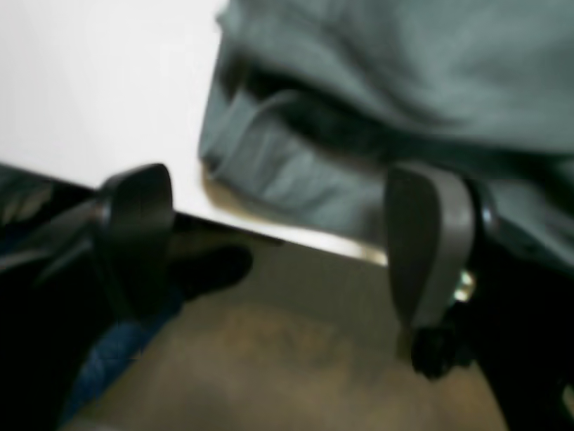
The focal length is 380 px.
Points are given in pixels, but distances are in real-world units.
| distance point x=232, y=167 to point x=412, y=70 | 7 cm. |
| point x=376, y=341 distance from viewpoint | 95 cm. |
| point x=556, y=207 camera depth | 13 cm. |
| measured depth of point x=412, y=70 | 12 cm. |
